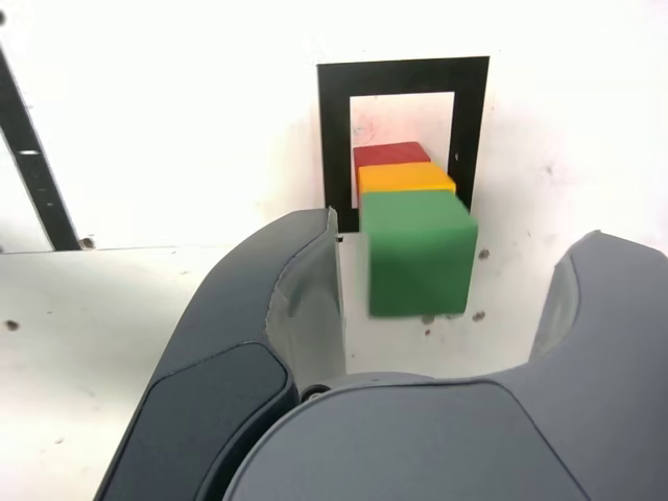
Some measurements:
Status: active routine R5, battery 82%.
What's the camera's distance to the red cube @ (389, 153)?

232 mm

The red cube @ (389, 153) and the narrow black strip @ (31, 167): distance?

221 mm

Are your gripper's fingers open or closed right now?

They are open.

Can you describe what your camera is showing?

I see my grey gripper over a white, dark-speckled surface, with green, orange-yellow and red blocks lined up by a black square outline.

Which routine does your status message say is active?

The active routine is R5.

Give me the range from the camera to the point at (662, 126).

248 mm

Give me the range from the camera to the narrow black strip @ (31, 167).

251 mm

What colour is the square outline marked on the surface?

Black.

